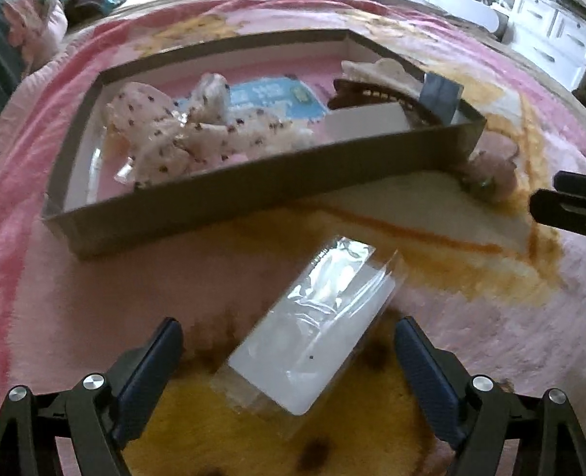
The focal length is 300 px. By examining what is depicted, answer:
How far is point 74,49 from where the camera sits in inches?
14.02

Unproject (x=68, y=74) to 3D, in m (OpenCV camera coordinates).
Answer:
(-0.352, -0.262, 0.316)

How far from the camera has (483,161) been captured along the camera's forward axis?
0.554 ft

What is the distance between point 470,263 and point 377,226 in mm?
59

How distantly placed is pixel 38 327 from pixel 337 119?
22.1 cm

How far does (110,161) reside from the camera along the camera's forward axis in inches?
7.68

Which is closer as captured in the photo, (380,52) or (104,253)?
(104,253)

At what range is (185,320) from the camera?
125 mm

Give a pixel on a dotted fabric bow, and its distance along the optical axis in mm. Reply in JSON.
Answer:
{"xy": [171, 130], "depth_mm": 139}

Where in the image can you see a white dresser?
[549, 38]

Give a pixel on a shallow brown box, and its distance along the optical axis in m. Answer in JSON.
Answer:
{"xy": [210, 200], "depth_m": 0.146}

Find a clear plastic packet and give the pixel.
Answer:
(316, 324)

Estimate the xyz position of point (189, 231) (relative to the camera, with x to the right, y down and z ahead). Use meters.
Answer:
(-0.056, -0.004, 0.156)

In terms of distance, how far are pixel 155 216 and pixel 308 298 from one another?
0.086 metres

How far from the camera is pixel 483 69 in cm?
38.6

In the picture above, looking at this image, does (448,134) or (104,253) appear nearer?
(104,253)

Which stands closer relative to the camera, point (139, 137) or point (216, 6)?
point (139, 137)

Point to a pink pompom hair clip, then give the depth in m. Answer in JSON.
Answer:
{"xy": [488, 174], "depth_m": 0.165}

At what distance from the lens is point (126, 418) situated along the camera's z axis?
6.0 cm

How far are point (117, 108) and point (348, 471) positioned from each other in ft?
0.727

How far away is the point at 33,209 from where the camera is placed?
0.552 ft

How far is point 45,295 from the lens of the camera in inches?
5.02
